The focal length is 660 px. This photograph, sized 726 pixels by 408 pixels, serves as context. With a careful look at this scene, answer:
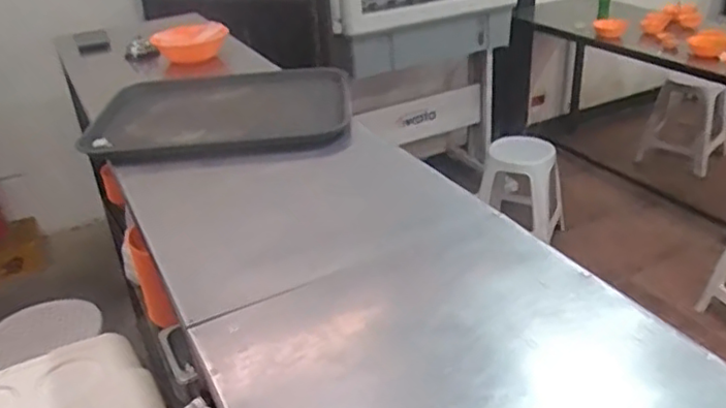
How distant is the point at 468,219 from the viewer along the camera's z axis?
84.0cm

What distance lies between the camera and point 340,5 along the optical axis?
251.4 cm

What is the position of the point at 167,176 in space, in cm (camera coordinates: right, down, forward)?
(-30.8, -4.4, 104.4)

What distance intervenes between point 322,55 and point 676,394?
2.31 metres

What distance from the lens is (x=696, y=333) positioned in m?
2.45

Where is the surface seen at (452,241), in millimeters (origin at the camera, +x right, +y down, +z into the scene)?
(110, 45, 810)

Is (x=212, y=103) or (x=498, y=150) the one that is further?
(x=498, y=150)

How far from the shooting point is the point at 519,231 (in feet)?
2.56

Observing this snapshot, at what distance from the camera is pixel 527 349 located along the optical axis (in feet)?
2.01

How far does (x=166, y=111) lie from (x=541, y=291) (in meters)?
0.81

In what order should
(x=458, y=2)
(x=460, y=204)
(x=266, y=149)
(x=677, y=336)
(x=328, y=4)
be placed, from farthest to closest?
(x=458, y=2), (x=328, y=4), (x=266, y=149), (x=460, y=204), (x=677, y=336)

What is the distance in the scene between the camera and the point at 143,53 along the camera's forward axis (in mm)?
1659

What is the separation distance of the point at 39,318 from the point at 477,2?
81.00 inches

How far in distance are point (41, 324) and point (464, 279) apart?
1320 millimetres

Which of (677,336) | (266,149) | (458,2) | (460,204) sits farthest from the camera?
(458,2)

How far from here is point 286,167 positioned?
3.370 feet

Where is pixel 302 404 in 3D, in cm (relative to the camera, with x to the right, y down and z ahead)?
(-5.5, 18.0, 59.4)

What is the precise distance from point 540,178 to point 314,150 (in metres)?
1.93

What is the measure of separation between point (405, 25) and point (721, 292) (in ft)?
5.27

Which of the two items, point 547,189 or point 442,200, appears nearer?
point 442,200

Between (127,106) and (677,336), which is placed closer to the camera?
(677,336)

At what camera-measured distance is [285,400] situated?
1.978ft

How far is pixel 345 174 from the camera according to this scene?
0.99 meters
